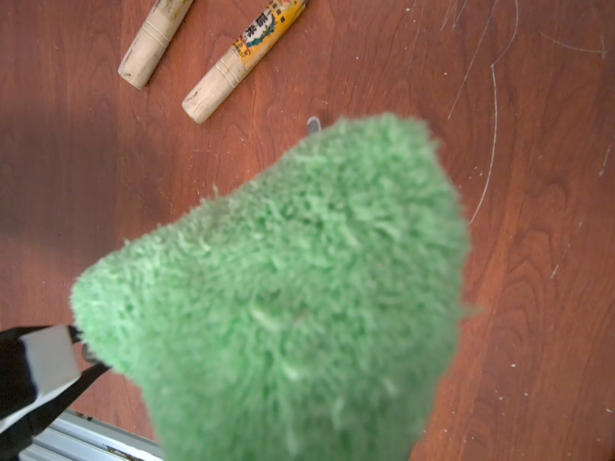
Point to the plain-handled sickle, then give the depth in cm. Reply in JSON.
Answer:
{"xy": [151, 40], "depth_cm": 21.6}

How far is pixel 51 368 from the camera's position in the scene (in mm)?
126

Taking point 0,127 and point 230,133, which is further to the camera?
point 0,127

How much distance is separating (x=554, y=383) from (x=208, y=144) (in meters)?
0.347

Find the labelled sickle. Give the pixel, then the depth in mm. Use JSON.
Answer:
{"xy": [245, 51], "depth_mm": 206}

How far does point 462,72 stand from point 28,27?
1.407ft

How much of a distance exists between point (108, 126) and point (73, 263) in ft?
0.492

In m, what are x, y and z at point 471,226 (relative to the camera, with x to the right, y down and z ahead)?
(0.130, -0.003, 0.223)

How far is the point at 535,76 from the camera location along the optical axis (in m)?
0.207

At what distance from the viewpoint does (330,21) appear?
215 mm

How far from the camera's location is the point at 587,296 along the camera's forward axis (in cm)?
22.1

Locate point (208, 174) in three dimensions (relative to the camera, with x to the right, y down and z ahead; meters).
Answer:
(-0.097, -0.050, 0.241)

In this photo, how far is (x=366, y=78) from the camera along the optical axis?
0.218 meters

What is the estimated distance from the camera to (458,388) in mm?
238

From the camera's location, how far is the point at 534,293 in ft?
0.736

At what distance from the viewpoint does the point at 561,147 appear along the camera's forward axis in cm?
21.1

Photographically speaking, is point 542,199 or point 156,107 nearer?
point 542,199

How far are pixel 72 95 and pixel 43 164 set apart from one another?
0.081 metres
